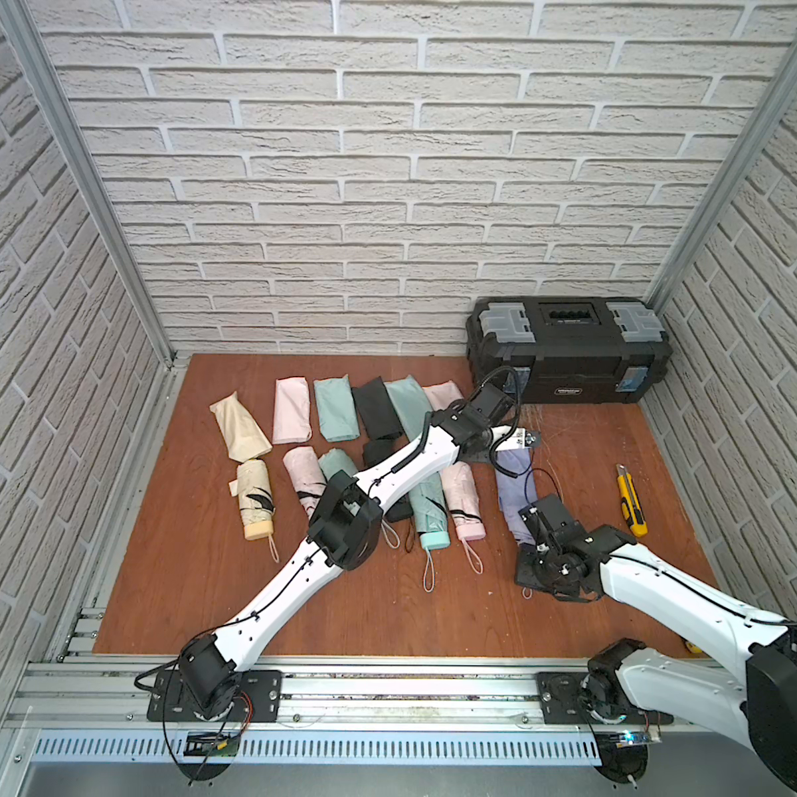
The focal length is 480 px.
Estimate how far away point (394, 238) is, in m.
1.029
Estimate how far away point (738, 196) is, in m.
0.895
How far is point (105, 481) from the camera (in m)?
1.000
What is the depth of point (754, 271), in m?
0.853
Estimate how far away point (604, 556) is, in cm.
59.9
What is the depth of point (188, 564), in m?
0.894
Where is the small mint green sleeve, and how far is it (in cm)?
(414, 406), 112.1 cm
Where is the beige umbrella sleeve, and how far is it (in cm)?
(243, 438), 104.0 cm
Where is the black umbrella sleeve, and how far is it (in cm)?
(377, 414), 109.8 cm
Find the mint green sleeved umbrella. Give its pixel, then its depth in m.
(335, 404), 1.117 m
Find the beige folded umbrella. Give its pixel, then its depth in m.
(251, 487), 0.947 m
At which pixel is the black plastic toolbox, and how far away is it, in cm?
(594, 349), 102.0 cm
